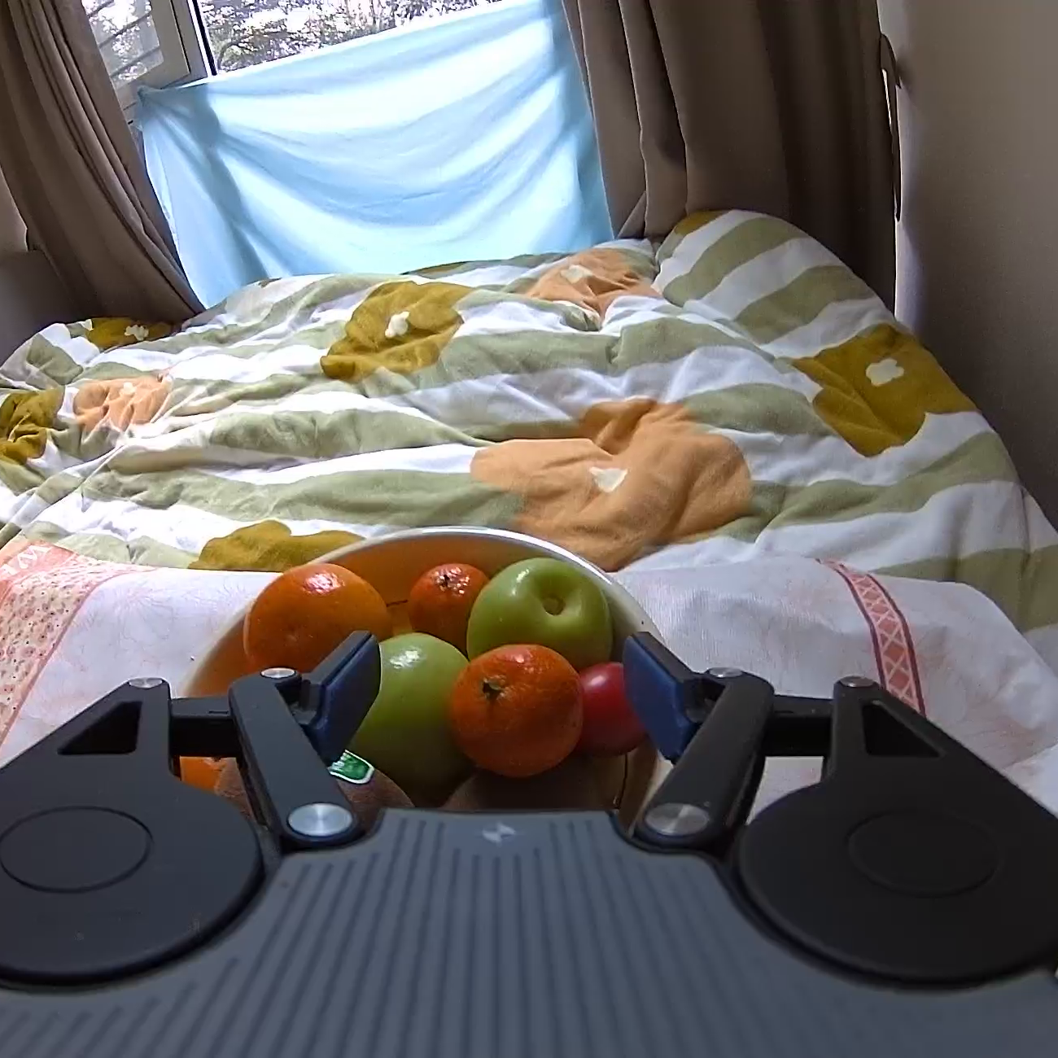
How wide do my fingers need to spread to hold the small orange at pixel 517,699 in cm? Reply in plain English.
Looks like 3.8 centimeters.
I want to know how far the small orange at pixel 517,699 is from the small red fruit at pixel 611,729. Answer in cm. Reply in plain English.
Just about 3.9 centimeters.
